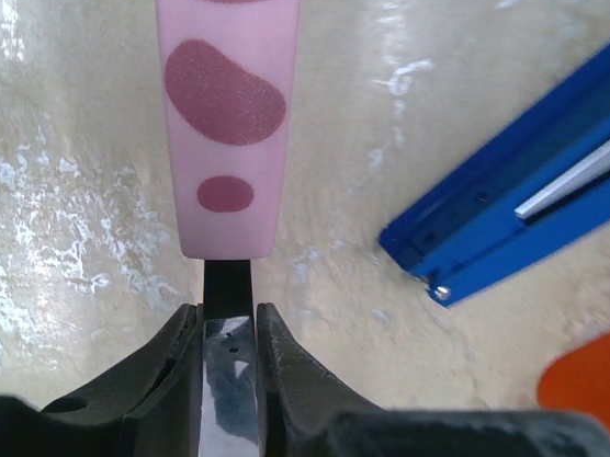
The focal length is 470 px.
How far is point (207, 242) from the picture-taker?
0.391ft

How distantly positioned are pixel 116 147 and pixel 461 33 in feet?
0.463

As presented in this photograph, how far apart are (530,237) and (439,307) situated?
55 mm

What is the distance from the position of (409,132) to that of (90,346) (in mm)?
166

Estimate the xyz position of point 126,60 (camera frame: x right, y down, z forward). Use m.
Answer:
(-0.066, -0.062, 0.167)

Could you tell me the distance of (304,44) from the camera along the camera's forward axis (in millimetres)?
179

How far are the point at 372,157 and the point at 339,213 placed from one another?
0.088 ft

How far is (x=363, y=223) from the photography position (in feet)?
0.683

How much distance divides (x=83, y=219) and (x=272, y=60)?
12.6 centimetres

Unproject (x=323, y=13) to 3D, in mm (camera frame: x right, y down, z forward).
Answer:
(6, -80, 177)

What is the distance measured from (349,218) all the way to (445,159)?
0.155ft

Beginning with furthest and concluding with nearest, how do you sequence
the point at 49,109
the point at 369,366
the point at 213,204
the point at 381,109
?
the point at 369,366, the point at 381,109, the point at 49,109, the point at 213,204

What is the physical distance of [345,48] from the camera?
0.183 metres

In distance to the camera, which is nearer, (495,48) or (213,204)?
(213,204)

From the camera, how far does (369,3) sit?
0.180 m

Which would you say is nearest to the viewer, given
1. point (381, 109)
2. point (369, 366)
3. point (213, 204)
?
point (213, 204)

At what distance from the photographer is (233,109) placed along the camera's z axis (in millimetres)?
96

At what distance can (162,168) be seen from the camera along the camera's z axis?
7.18 inches

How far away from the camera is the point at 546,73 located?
20.2cm

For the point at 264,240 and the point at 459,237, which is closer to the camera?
the point at 264,240

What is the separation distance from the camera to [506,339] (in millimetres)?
245

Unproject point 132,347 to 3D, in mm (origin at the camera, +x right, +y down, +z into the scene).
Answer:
(-78, 54, 205)
